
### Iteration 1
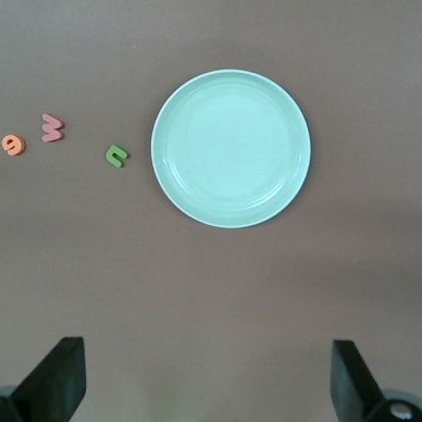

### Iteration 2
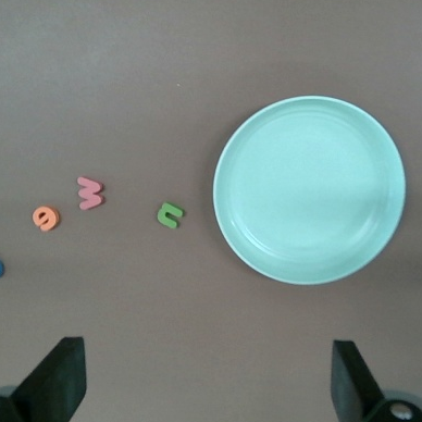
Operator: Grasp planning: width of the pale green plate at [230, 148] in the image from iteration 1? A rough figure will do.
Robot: 20 cm.
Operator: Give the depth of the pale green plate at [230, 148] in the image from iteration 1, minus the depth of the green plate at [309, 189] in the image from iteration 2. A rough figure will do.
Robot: 9 cm.
